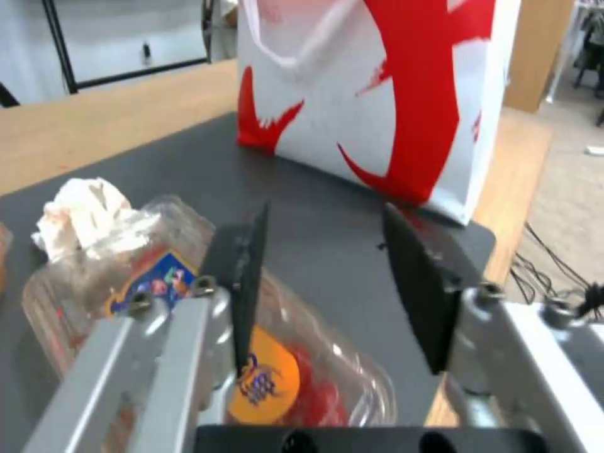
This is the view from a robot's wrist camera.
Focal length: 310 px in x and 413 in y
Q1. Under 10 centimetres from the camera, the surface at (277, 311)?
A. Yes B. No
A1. B. No

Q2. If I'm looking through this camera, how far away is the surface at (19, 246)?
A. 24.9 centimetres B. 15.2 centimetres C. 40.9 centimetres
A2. A. 24.9 centimetres

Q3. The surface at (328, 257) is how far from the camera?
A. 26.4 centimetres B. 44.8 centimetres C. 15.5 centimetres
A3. A. 26.4 centimetres

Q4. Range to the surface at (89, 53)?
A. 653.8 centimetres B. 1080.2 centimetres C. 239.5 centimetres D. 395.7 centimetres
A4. C. 239.5 centimetres

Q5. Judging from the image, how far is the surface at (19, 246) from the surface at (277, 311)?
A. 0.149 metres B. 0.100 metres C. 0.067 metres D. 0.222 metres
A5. D. 0.222 metres

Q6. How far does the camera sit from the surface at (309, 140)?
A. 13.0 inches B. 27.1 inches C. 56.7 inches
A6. A. 13.0 inches

